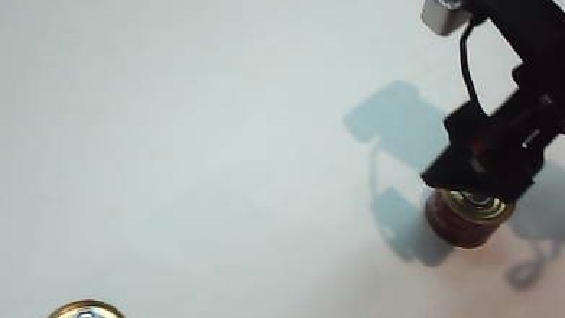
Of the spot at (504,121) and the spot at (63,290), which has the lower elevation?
spot at (63,290)
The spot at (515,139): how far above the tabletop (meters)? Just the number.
0.121
